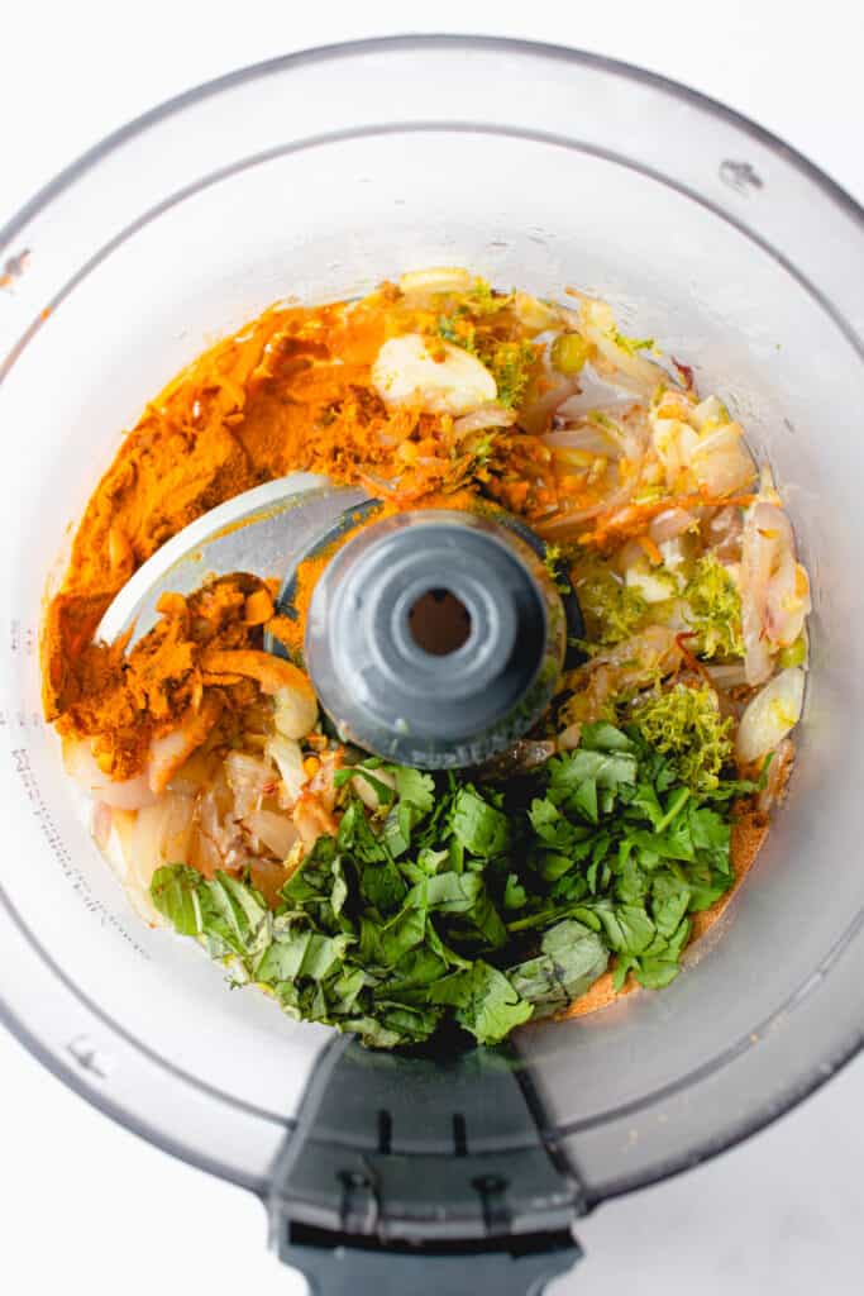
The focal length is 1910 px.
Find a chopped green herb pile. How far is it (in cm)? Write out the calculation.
Position in the image: (477, 895)
Endpoints: (213, 957), (725, 838)
Size in pixels = √((725 − 213)² + (957 − 838)²) = 526 px
Physical size ≈ 10.5 cm
Distance from the camera = focal length × physical size / size in pixels = 1910 × 10.5 / 526 = 38.1 cm
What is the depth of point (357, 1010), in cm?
37.8
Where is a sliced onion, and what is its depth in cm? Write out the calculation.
Position in the image: (769, 589)
Endpoints: (763, 682), (771, 504)
Size in pixels = √((771 − 763)² + (682 − 504)²) = 178 px
Physical size ≈ 3.7 cm
Distance from the camera = focal length × physical size / size in pixels = 1910 × 3.7 / 178 = 39.7 cm
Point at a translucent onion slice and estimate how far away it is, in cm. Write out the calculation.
Position in the image: (771, 715)
Endpoints: (741, 762), (801, 668)
Size in pixels = √((801 − 741)² + (762 − 668)²) = 112 px
Physical size ≈ 2.3 cm
Distance from the camera = focal length × physical size / size in pixels = 1910 × 2.3 / 112 = 39.2 cm
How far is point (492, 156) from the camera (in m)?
0.392
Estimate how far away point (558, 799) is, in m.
0.386
